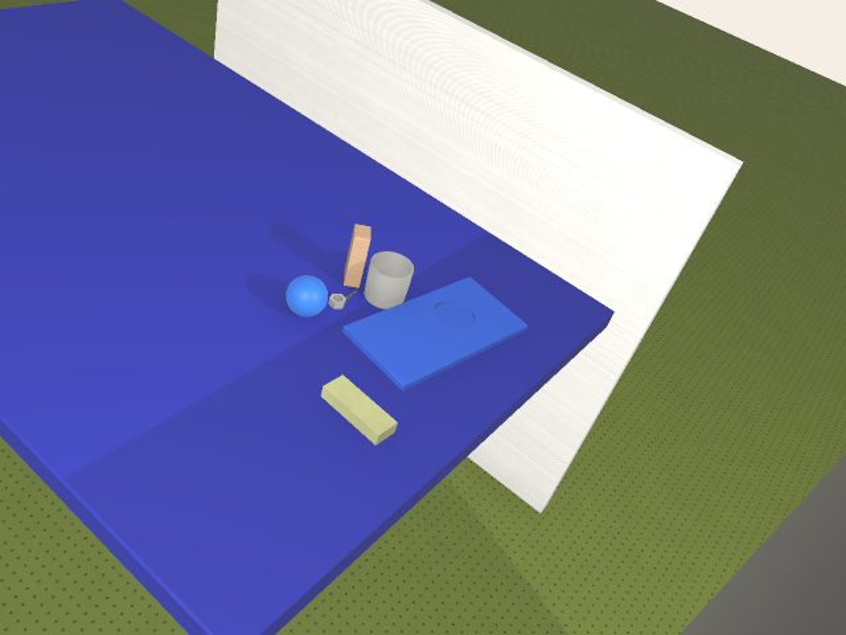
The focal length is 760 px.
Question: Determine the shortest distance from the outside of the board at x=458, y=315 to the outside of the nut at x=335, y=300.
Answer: 2.8 cm.

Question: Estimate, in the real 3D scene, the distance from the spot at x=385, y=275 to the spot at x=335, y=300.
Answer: 6.0 cm.

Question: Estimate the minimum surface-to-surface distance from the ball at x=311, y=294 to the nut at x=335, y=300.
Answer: 1.2 cm.

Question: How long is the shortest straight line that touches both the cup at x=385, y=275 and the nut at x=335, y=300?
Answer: 2.7 cm.

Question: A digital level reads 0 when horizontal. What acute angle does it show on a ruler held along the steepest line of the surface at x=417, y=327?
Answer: 0 degrees.

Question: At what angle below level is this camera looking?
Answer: 39 degrees.

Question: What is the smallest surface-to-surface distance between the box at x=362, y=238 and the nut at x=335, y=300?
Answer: 2.5 cm.

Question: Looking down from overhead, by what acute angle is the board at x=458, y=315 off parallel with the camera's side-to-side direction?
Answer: 42 degrees.

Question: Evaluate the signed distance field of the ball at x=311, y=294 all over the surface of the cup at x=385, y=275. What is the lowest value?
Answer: 5.3 cm.

